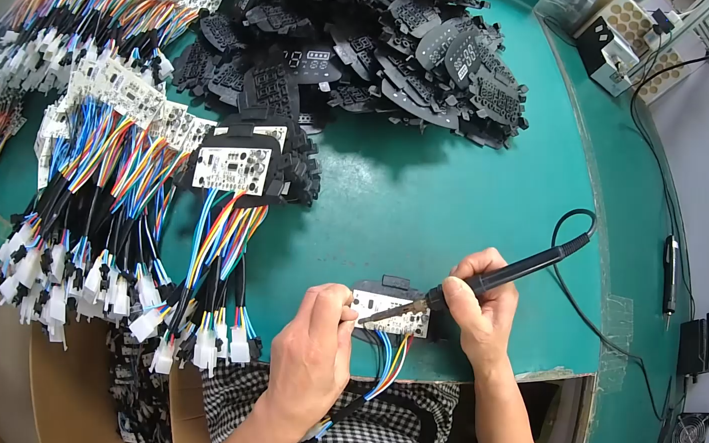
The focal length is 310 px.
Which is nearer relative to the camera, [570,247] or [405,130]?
[570,247]

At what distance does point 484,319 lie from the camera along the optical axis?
22.2cm

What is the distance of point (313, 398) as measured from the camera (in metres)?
0.206

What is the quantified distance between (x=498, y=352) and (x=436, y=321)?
0.076 meters

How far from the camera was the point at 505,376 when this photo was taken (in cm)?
24.9

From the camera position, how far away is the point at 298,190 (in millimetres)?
253

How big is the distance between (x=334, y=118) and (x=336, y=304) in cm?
23.6

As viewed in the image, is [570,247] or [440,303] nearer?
[570,247]

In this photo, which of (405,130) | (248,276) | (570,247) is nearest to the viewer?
(570,247)

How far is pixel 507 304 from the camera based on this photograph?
0.225 metres

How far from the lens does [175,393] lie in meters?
0.420

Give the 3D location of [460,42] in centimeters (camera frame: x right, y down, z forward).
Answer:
(13.1, -23.2, 32.9)

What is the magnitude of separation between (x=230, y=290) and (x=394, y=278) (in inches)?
6.43

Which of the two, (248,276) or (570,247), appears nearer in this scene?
(570,247)

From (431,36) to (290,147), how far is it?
0.781ft

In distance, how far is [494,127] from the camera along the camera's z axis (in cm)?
40.4

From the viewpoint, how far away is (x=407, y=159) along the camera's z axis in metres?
0.361

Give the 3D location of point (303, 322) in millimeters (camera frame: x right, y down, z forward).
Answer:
(-39, 74, 218)

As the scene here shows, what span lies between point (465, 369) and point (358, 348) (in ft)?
0.393

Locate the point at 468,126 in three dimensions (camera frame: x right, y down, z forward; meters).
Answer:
(0.156, -0.134, 0.393)

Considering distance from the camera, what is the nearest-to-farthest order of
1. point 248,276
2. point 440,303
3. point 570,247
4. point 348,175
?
point 570,247 < point 440,303 < point 248,276 < point 348,175

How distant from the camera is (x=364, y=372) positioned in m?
0.277

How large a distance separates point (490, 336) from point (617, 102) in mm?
883
